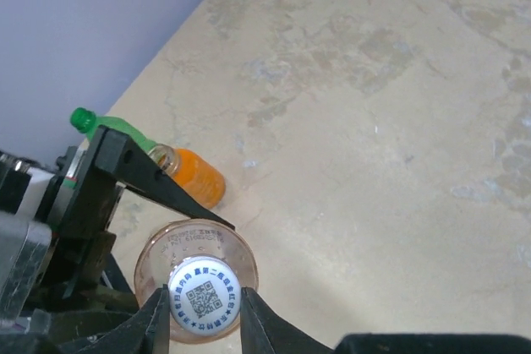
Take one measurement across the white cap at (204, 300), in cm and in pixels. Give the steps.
Physical size: about 2.9 cm
Edge pixels: (204, 256), (204, 335)
Apparent size = 335 - 256 = 79 px
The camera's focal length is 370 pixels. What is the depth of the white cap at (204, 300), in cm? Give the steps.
Depth = focal length * physical size / apparent size = 370 * 2.9 / 79 = 13.6 cm
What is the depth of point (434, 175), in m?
0.378
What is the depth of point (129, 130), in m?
0.504
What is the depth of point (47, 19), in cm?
57.2
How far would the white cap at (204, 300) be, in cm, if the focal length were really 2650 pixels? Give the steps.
Depth = focal length * physical size / apparent size = 2650 * 2.9 / 79 = 97.3 cm
